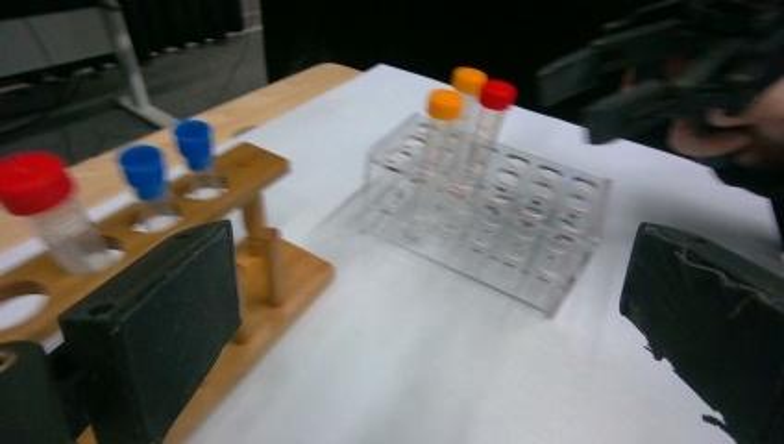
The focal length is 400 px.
Q: Trimming the picture from its left side, which would disappear sooner: the red cap at <36, 185> or the orange cap at <444, 104>?
A: the red cap
Q: When the wrist drifts left in the image from above the red cap at <36, 185>, is it going toward or away from the orange cap at <444, 104>?
A: away from
Q: If air were blown at the blue cap at <143, 156> from the outside inward toward the photo's middle, which way would the blue cap at <143, 156> be pushed, left or right?
A: right
